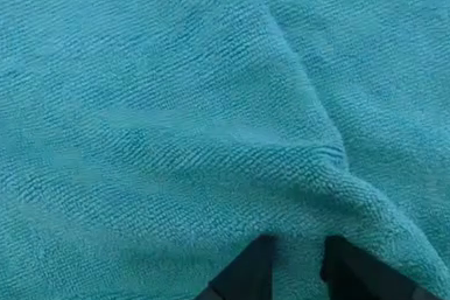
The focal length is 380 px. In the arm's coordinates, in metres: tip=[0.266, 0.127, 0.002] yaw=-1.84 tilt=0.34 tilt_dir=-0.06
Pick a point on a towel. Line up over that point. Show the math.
Towel: pixel (293, 227)
Spot straight below the gripper: (301, 252)
Error right in the image ≈ -0.002 m
Error up in the image ≈ 0.008 m
Image right, in the arm's axes = (cos(yaw), sin(yaw)) = (cos(-1.84), sin(-1.84)) = (-0.266, -0.964)
Image up, in the arm's axes = (-sin(yaw), cos(yaw)) = (0.964, -0.266)
Move = error right × image right + error up × image up = -0.002 × (-0.266, -0.964) + 0.008 × (0.964, -0.266) = (0.008, 0.000) m
Goal = tip + move = (0.266, 0.127) + (0.008, 0.000) = (0.274, 0.127) m
Distance to move = √(0.008² + 0.000²) = 0.008 m
Lined up before the move (within 0.02 m)? 0.008 < 0.02, so yes
